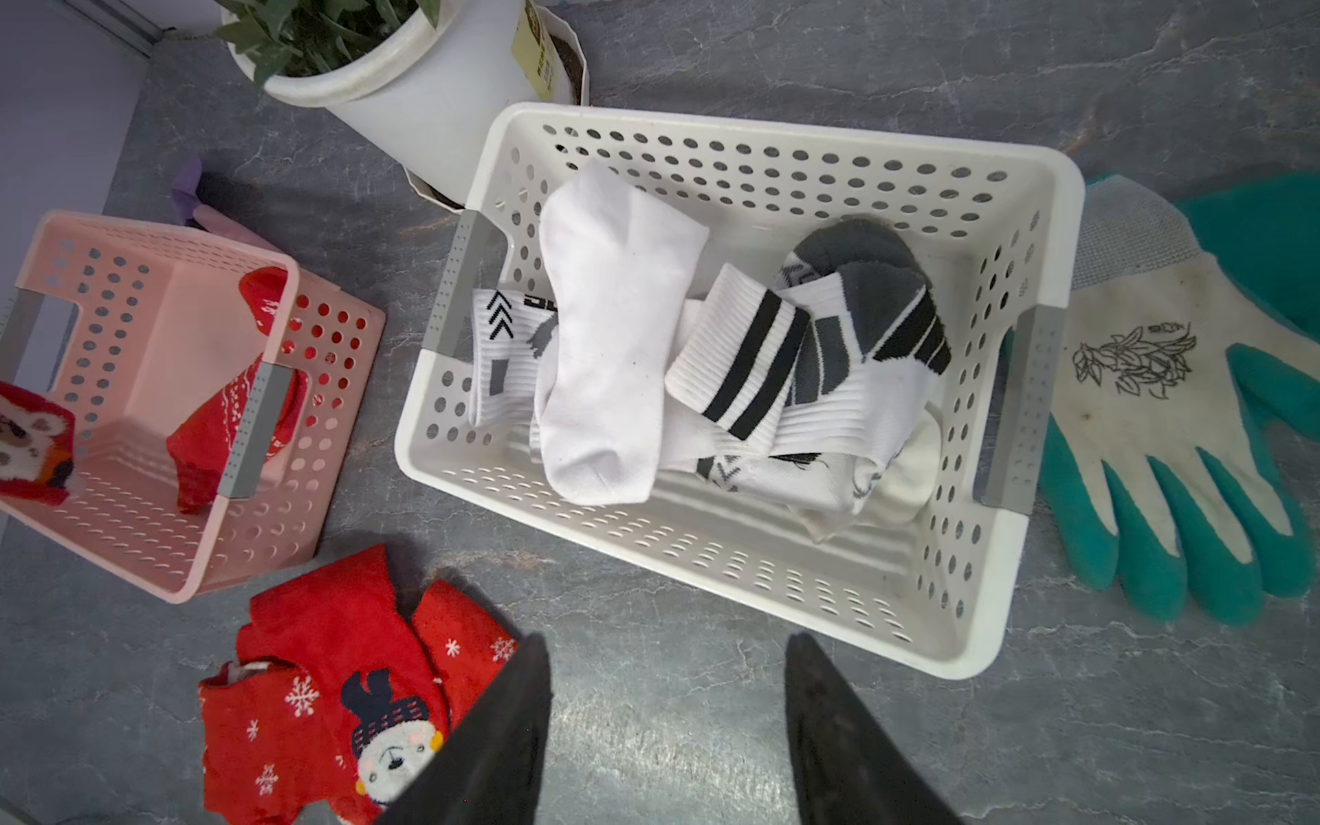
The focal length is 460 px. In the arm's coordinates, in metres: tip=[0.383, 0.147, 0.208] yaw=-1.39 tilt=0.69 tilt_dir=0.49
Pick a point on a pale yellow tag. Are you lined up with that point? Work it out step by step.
Pale yellow tag: pixel (533, 47)
Where the gripper would land if lowered straight down: (728, 575)
Error right in the picture: about -0.115 m
Error up in the picture: about 0.285 m
Picture right, in the arm's axes = (cos(yaw), sin(yaw)) = (cos(-1.39), sin(-1.39)) = (0.180, -0.984)
Picture up, in the arm's axes = (-sin(yaw), cos(yaw)) = (0.984, 0.180)
Move = error right * picture right + error up * picture up = -0.115 * (0.180, -0.984) + 0.285 * (0.984, 0.180) = (0.260, 0.164) m
New position = tip + move = (0.383, 0.147) + (0.260, 0.164) = (0.643, 0.311) m
Distance to move = sqrt(0.260^2 + 0.164^2) = 0.307 m
Lined up (within 0.02 m)? 0.307 >= 0.02, so no
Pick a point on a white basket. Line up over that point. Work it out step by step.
White basket: pixel (909, 591)
Where the gripper would land if lowered straight down: (728, 575)
Error right in the picture: about 0.087 m
Error up in the picture: about -0.012 m
Picture right, in the arm's axes = (cos(yaw), sin(yaw)) = (cos(-1.39), sin(-1.39)) = (0.180, -0.984)
Picture up, in the arm's axes = (-sin(yaw), cos(yaw)) = (0.984, 0.180)
Move = error right * picture right + error up * picture up = 0.087 * (0.180, -0.984) + (-0.012) * (0.984, 0.180) = (0.004, -0.088) m
New position = tip + move = (0.383, 0.147) + (0.004, -0.088) = (0.387, 0.059) m
Distance to move = sqrt(0.004^2 + (-0.088)^2) = 0.088 m
Lined up before the move (within 0.02 m)? 0.088 >= 0.02, so no
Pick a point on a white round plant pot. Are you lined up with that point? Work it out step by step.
White round plant pot: pixel (423, 93)
Where the gripper would land if lowered straight down: (728, 575)
Error right in the picture: about -0.151 m
Error up in the picture: about 0.226 m
Picture right, in the arm's axes = (cos(yaw), sin(yaw)) = (cos(-1.39), sin(-1.39)) = (0.180, -0.984)
Picture up, in the arm's axes = (-sin(yaw), cos(yaw)) = (0.984, 0.180)
Move = error right * picture right + error up * picture up = -0.151 * (0.180, -0.984) + 0.226 * (0.984, 0.180) = (0.195, 0.189) m
New position = tip + move = (0.383, 0.147) + (0.195, 0.189) = (0.578, 0.336) m
Distance to move = sqrt(0.195^2 + 0.189^2) = 0.272 m
Lined up (within 0.02 m)? 0.272 >= 0.02, so no
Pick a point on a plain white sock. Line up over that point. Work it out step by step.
Plain white sock: pixel (621, 245)
Where the gripper would land if lowered straight down: (728, 575)
Error right in the picture: about -0.056 m
Error up in the picture: about 0.157 m
Picture right, in the arm's axes = (cos(yaw), sin(yaw)) = (cos(-1.39), sin(-1.39)) = (0.180, -0.984)
Picture up, in the arm's axes = (-sin(yaw), cos(yaw)) = (0.984, 0.180)
Move = error right * picture right + error up * picture up = -0.056 * (0.180, -0.984) + 0.157 * (0.984, 0.180) = (0.144, 0.083) m
New position = tip + move = (0.383, 0.147) + (0.144, 0.083) = (0.527, 0.230) m
Distance to move = sqrt(0.144^2 + 0.083^2) = 0.166 m
Lined up before the move (within 0.02 m)? 0.166 >= 0.02, so no
